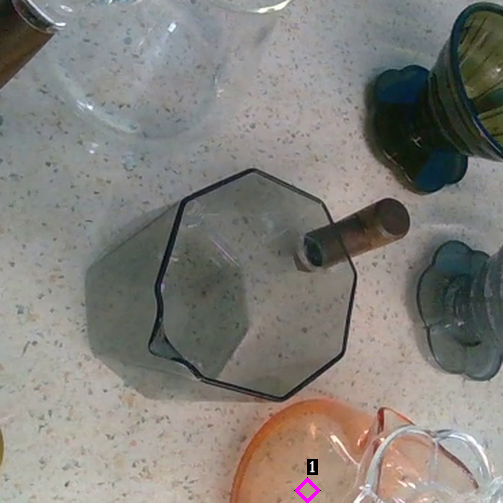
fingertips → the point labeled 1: 22.1 cm.
